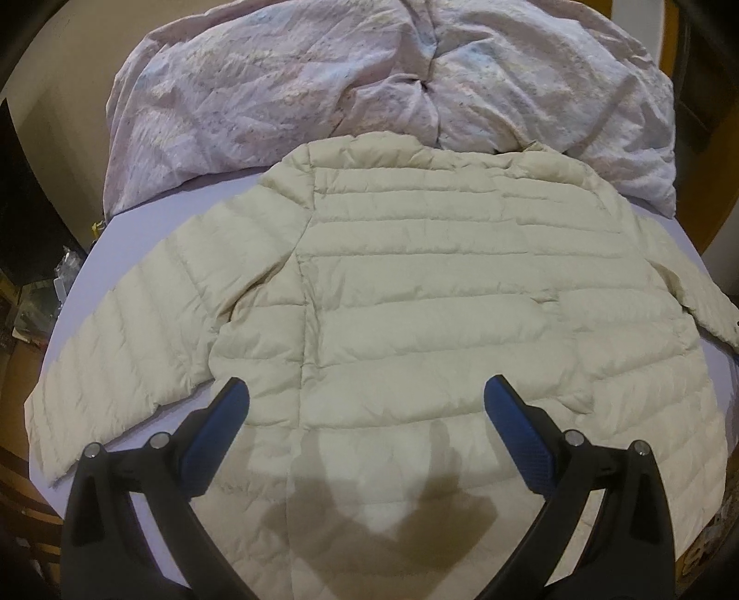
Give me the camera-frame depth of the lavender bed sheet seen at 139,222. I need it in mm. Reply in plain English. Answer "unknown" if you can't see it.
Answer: It's about 315 mm away.
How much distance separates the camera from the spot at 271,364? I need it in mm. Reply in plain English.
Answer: The spot at 271,364 sits about 171 mm away.
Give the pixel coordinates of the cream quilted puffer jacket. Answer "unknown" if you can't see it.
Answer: 414,285
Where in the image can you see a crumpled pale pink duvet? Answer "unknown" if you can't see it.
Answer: 324,91
